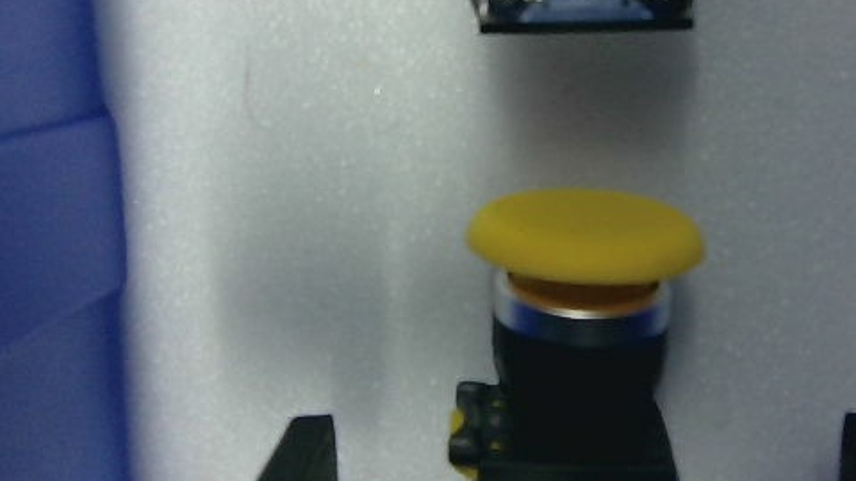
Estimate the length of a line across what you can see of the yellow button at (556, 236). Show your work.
Actual span ≈ 4.2 cm
Edge pixels: (468, 236), (699, 236)
Span in the image = 699 − 468 = 231 px
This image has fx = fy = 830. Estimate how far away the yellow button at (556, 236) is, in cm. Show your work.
Distance = focal length × actual span ÷ span in the image = 830 × 4.2 ÷ 231 = 15.1 cm
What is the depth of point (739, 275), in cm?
16.2
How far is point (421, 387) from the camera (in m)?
0.164
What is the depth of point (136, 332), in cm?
16.2
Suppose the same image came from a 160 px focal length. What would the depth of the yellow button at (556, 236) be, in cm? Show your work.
Distance = focal length × actual span ÷ span in the image = 160 × 4.2 ÷ 231 = 2.9 cm
